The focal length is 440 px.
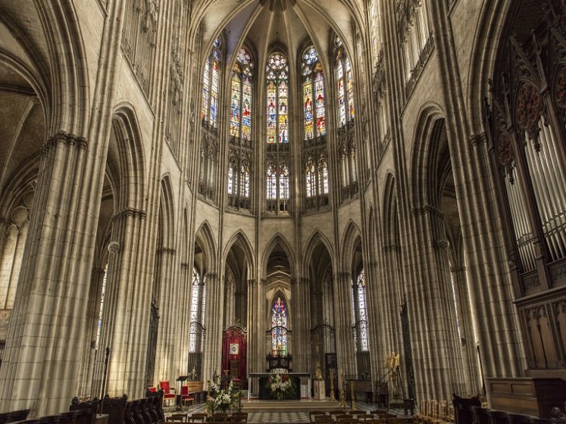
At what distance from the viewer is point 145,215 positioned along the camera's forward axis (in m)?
16.7

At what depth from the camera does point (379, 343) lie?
22821 millimetres

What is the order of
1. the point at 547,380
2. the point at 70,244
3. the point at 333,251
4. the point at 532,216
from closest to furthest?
1. the point at 547,380
2. the point at 532,216
3. the point at 70,244
4. the point at 333,251

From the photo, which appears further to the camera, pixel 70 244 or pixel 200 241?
pixel 200 241

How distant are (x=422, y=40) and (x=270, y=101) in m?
18.2

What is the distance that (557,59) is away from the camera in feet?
25.9

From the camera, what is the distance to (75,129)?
37.1ft

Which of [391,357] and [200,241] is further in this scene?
[200,241]

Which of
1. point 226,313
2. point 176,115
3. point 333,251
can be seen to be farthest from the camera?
point 226,313

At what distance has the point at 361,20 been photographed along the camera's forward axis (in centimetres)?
2565

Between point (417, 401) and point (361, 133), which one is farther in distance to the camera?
point (361, 133)

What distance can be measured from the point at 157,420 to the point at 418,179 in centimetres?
1211

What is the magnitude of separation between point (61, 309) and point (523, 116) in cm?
1088

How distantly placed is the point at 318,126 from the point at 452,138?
66.9 feet

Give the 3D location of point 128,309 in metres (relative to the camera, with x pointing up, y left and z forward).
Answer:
(-3.42, 5.43, 15.48)

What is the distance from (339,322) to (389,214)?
8.54 meters

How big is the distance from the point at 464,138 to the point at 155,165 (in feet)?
38.3

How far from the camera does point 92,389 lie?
1394cm

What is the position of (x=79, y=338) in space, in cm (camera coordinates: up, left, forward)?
(-307, 495, 1073)

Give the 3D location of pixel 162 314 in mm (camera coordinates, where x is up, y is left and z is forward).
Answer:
(-4925, 5780, 21159)

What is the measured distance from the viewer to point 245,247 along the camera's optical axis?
29.5 meters

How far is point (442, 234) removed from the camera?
16421 mm

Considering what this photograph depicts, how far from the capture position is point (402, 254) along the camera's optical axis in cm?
1719
